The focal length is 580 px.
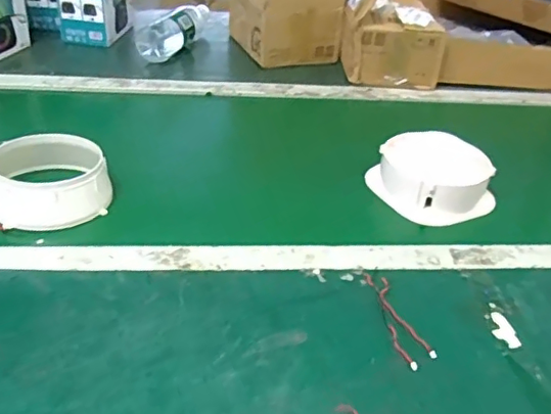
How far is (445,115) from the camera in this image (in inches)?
38.70

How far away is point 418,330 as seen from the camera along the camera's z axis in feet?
1.63

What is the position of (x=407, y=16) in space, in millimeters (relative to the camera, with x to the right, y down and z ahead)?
(229, -329, 983)

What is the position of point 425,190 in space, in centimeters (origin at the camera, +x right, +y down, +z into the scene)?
(17.2, -1.9, 65.4)

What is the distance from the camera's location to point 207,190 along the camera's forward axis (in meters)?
0.86

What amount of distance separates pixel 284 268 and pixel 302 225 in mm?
204

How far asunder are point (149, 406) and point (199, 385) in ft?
0.12

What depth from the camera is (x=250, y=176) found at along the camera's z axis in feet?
2.84

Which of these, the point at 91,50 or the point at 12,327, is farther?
the point at 91,50

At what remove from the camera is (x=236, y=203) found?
2.695ft

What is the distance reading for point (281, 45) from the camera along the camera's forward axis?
1018 mm

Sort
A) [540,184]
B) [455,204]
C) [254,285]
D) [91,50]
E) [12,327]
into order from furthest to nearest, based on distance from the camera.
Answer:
[91,50]
[540,184]
[455,204]
[254,285]
[12,327]

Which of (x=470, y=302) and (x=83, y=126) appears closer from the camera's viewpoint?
(x=470, y=302)

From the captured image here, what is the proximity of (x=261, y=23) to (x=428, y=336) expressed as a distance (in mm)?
690

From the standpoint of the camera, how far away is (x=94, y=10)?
1023 millimetres

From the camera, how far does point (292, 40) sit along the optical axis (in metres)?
1.02

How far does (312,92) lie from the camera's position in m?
0.95

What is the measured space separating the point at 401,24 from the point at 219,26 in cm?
44.7

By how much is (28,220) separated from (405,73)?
66.6 cm

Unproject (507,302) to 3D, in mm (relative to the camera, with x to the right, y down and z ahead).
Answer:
(221, 91, 545)

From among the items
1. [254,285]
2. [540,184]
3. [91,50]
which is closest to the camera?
[254,285]

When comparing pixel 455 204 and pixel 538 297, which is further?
pixel 455 204

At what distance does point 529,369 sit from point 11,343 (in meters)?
0.42
